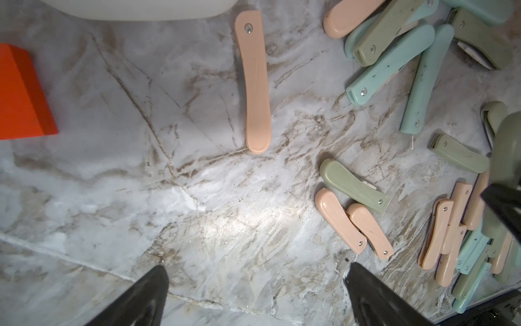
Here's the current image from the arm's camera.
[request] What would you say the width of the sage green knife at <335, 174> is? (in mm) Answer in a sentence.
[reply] The real-world width of the sage green knife at <335, 174> is close to 20 millimeters.
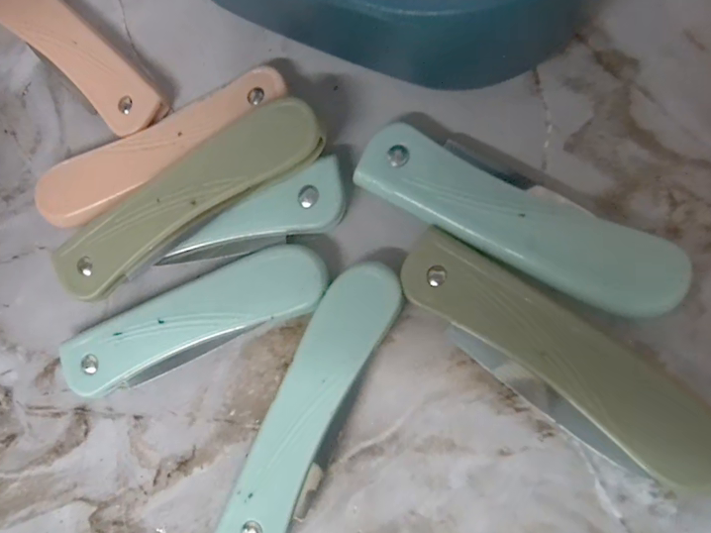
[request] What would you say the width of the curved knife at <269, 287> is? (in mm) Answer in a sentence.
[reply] The real-world width of the curved knife at <269, 287> is close to 22 millimeters.
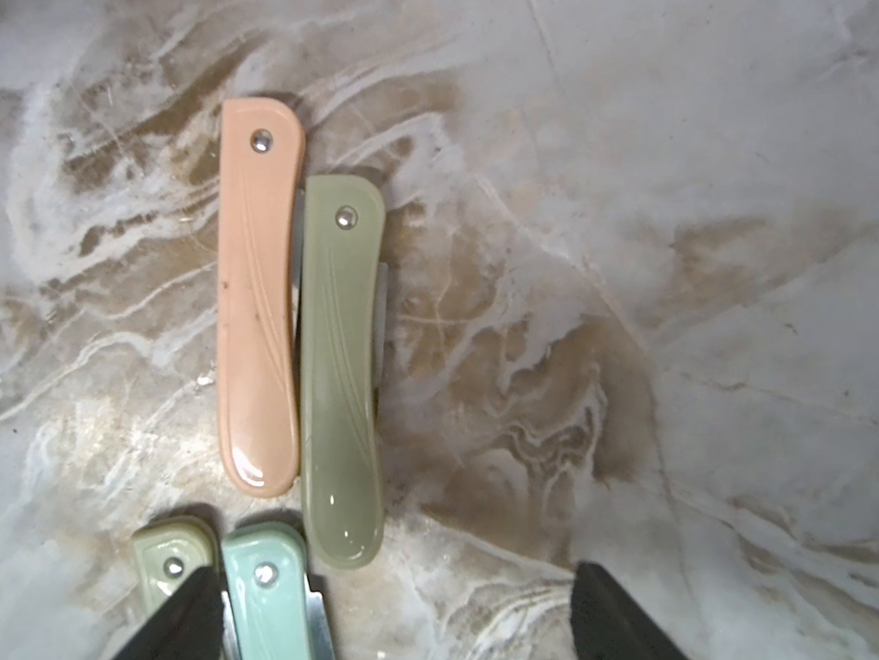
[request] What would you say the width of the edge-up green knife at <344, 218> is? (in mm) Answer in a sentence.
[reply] The real-world width of the edge-up green knife at <344, 218> is close to 21 millimeters.
